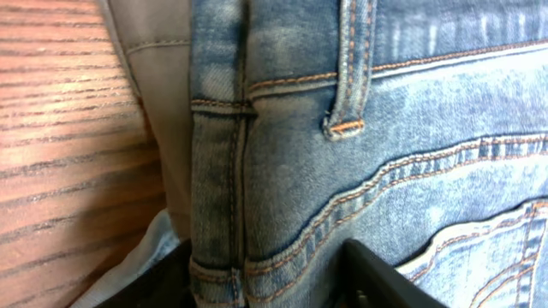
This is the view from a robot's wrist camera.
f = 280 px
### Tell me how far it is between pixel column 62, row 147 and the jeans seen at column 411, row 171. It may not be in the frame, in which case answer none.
around 0.124m

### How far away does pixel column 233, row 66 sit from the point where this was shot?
around 0.083m

